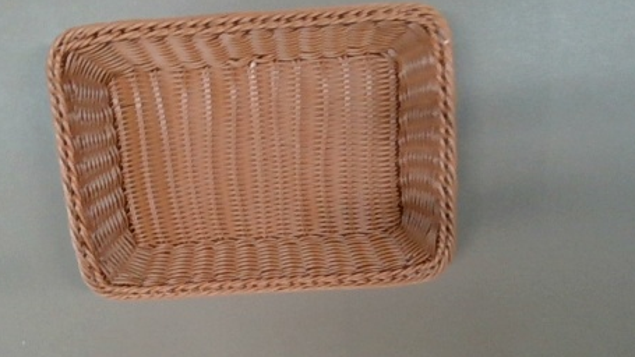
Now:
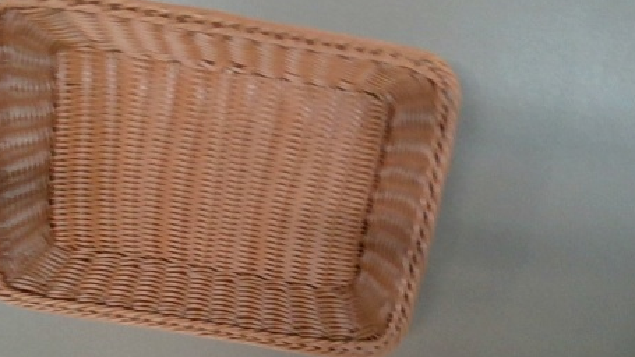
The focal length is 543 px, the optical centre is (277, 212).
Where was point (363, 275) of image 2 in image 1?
[406, 212]
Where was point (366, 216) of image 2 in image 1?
[396, 160]
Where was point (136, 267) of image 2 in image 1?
[210, 249]
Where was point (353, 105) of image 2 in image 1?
[363, 66]
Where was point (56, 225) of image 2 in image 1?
[135, 229]
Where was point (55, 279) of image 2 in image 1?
[145, 272]
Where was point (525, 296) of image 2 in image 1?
[556, 200]
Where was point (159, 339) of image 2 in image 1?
[242, 311]
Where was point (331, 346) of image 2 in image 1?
[392, 275]
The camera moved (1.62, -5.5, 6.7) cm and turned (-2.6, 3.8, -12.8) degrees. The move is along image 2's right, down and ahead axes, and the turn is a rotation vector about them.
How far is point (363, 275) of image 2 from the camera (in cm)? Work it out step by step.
In image 1: (406, 212)
Lens distortion: small
Without the rotation = (406, 212) rotated by (2.6, -3.8, 12.8) degrees = (368, 212)
Shift in y = 212 - 275 = -63 px
Pixels from centre = 212 - 212 = 0 px
Depth = (focal length × move down - pixels from centre × move ahead) / shift = (543 × (-5.5) - 0 × 6.7) / (-63) = (-2986.5 - 0) / (-63) = -2986.5 / (-63) = 47.4 cm
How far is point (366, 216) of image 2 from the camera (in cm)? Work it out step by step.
In image 1: (396, 160)
Lens distortion: small
Without the rotation = (396, 160) rotated by (2.6, -3.8, 12.8) degrees = (371, 160)
Shift in y = 160 - 216 = -56 px
Pixels from centre = 160 - 212 = -52 px
Depth = (focal length × move down - pixels from centre × move ahead) / shift = (543 × (-5.5) - (-52) × 6.7) / (-56) = (-2986.5 - (-348.4)) / (-56) = -2638.1 / (-56) = 47.1 cm
